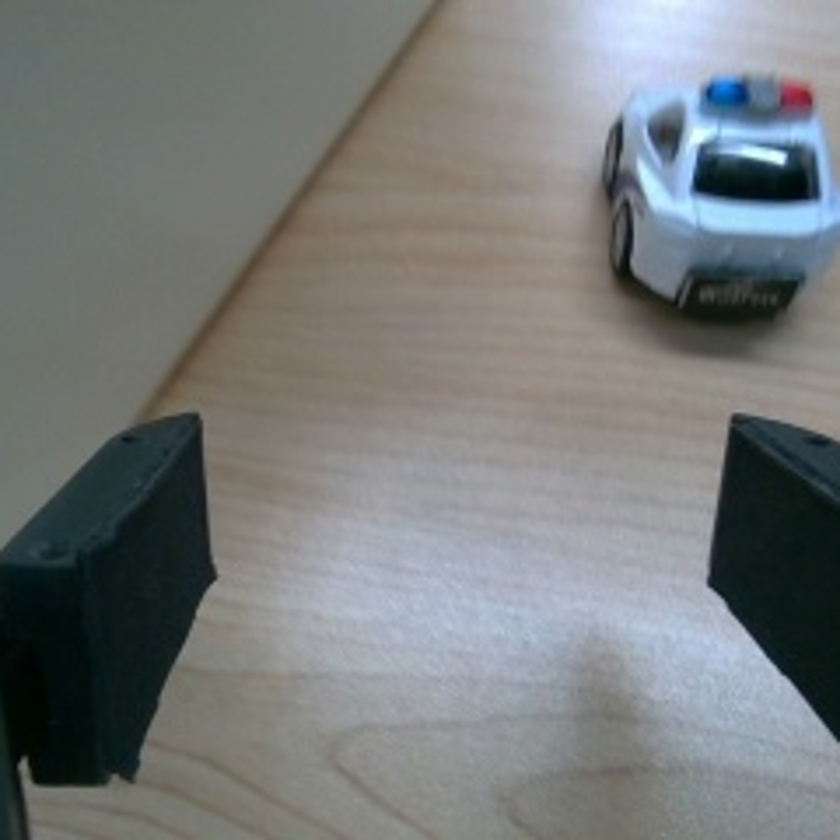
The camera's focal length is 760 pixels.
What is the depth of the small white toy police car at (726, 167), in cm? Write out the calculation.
Real size ~ 4.5 cm
Opposite edges: (726, 78), (726, 313)
Apparent size = 313 - 78 = 235 px
Depth = focal length * real size / apparent size = 760 * 4.5 / 235 = 14.6 cm
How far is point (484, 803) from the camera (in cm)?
11.8
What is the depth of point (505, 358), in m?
0.161
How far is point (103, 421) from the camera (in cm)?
13.1
